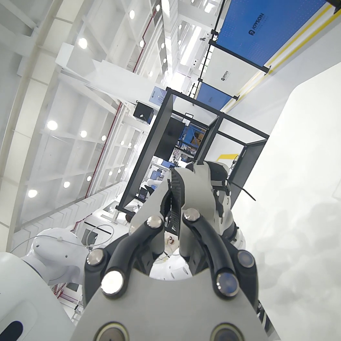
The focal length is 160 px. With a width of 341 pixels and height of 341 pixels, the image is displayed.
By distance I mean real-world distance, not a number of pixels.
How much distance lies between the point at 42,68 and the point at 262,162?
2.736m

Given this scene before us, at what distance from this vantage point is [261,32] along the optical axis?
6.714ft

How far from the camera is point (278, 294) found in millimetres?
281

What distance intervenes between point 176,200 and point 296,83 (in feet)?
7.707

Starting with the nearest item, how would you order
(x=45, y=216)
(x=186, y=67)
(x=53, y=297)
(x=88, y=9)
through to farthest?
1. (x=53, y=297)
2. (x=88, y=9)
3. (x=45, y=216)
4. (x=186, y=67)

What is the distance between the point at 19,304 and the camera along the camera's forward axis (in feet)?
0.692

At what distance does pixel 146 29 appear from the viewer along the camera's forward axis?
12.227ft

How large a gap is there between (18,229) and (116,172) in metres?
3.090

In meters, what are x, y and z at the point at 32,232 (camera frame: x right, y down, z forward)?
(-2.515, 1.132, 2.802)

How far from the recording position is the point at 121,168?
5.650m

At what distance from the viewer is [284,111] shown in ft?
1.716

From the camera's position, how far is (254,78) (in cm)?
305.2

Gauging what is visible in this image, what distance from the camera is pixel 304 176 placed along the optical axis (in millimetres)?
333

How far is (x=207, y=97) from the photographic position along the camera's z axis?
4.261 metres

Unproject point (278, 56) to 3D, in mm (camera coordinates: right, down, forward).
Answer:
(1774, -1883, 2338)

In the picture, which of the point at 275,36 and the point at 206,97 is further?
the point at 206,97

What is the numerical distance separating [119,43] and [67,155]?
274.7 cm

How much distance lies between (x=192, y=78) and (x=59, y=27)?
4.111 meters

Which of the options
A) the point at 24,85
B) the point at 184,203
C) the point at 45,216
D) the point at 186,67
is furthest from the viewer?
the point at 186,67

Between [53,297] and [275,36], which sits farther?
[275,36]

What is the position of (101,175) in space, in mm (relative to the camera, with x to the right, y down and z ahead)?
(-2057, 154, 4675)

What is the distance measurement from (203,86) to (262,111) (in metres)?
2.278

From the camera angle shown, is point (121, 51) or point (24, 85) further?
point (121, 51)
